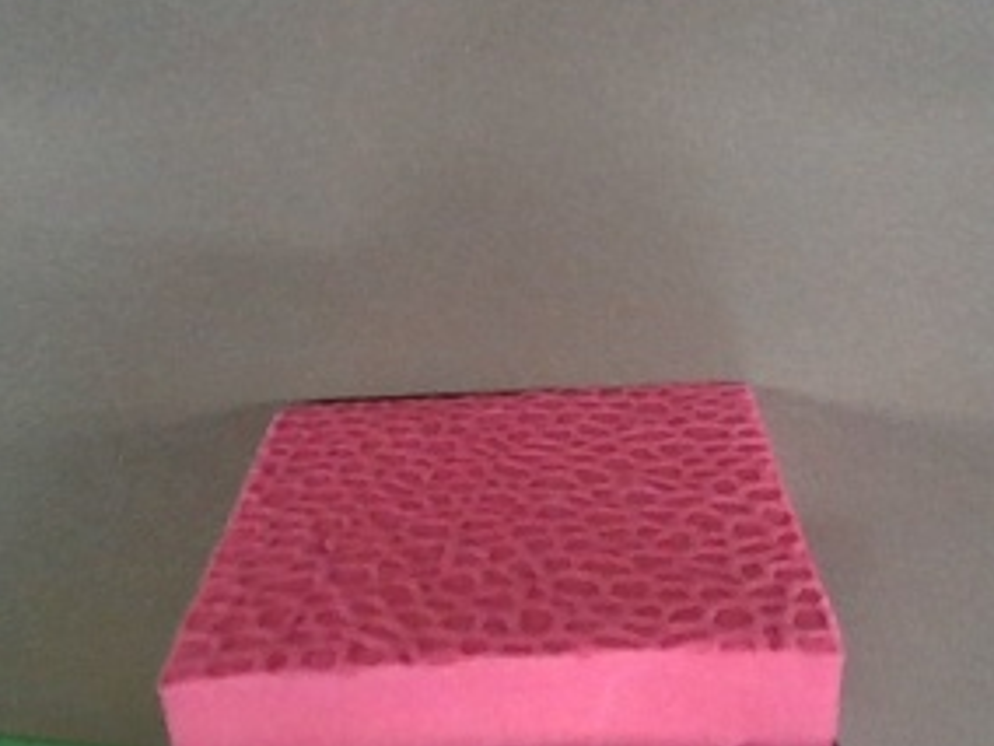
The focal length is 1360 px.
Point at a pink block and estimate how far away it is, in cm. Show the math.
Location: (502, 684)
Edge pixels: (174, 738), (835, 723)
Apparent size = sqrt((835 - 174)**2 + (738 - 723)**2) = 661 px
Physical size ~ 5.9 cm
Depth = focal length * physical size / apparent size = 1360 * 5.9 / 661 = 12.1 cm
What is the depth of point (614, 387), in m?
0.172
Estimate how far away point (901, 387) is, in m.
0.172
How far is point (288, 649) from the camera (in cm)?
12.1
